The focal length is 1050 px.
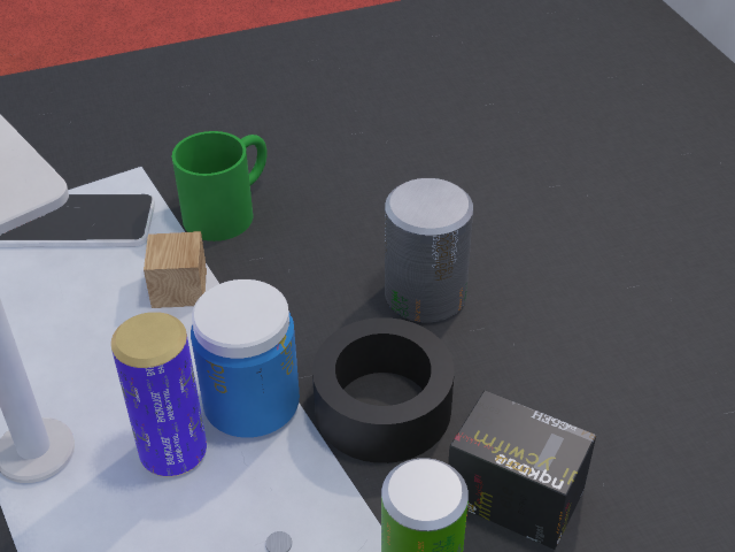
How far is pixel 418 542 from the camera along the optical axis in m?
0.636

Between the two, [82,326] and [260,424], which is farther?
[82,326]

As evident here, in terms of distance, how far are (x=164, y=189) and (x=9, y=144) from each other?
18.50 inches

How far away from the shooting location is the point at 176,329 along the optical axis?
743 mm

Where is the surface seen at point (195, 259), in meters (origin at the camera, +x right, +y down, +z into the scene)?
(-0.151, -0.015, 0.925)

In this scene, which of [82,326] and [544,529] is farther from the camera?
[82,326]

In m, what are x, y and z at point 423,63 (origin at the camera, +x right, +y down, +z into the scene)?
(0.066, -0.249, 1.242)

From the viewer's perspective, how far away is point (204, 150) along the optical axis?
3.349ft

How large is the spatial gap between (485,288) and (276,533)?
12.35 inches

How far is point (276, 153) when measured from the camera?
1117 millimetres

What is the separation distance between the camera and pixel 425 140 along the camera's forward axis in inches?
44.52

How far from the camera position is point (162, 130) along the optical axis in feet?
3.768

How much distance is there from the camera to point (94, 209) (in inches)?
40.81

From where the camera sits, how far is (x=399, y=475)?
0.651 meters

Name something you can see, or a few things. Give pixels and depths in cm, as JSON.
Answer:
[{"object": "coin", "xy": [278, 542], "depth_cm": 76.9}, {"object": "block", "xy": [175, 269], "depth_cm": 91.8}, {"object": "jar", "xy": [245, 358], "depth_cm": 77.8}, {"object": "box", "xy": [521, 467], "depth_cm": 73.6}]

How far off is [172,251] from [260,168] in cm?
15.9

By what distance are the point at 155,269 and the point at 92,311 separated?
79 millimetres

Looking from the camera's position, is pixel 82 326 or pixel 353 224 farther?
pixel 353 224
